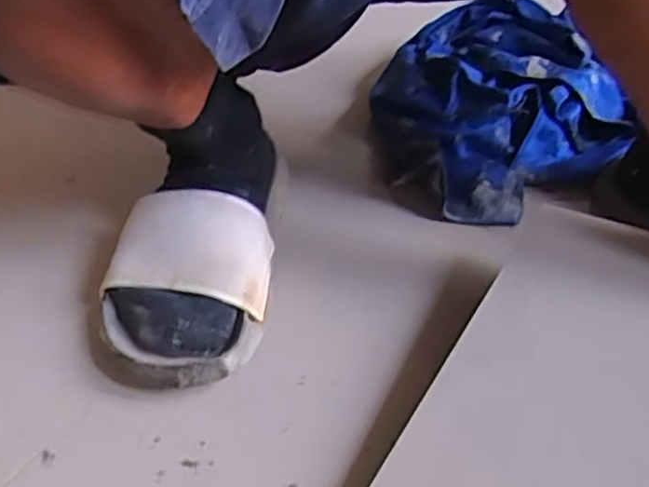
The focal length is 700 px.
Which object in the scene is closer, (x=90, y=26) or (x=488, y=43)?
(x=90, y=26)

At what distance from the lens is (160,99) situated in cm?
36.7

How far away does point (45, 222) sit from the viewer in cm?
58.5

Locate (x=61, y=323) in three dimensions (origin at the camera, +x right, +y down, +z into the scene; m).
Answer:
(-0.182, 0.055, 0.471)

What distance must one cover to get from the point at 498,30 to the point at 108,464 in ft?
1.767

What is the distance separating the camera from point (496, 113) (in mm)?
611

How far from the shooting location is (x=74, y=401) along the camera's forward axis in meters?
0.415

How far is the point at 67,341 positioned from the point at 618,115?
513 mm

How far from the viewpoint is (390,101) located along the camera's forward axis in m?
0.649

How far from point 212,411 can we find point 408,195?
0.250 meters

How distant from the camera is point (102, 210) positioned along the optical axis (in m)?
0.576

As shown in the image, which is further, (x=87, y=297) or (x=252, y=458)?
(x=87, y=297)

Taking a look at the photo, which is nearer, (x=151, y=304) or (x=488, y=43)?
(x=151, y=304)

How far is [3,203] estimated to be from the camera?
0.651 m

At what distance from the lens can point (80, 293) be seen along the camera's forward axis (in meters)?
0.494

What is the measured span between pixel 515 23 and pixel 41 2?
54.3 centimetres

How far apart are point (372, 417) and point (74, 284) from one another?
0.799 feet

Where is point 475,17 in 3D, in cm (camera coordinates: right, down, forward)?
(14.7, -22.1, 71.2)

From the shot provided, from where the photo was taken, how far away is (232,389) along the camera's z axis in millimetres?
423

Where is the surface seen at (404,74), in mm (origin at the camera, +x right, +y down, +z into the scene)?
(75, -159, 682)

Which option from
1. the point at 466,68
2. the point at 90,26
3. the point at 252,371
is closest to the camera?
the point at 90,26

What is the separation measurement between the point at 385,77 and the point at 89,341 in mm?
398

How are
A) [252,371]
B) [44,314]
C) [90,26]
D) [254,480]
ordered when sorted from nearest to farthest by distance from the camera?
[90,26], [254,480], [252,371], [44,314]
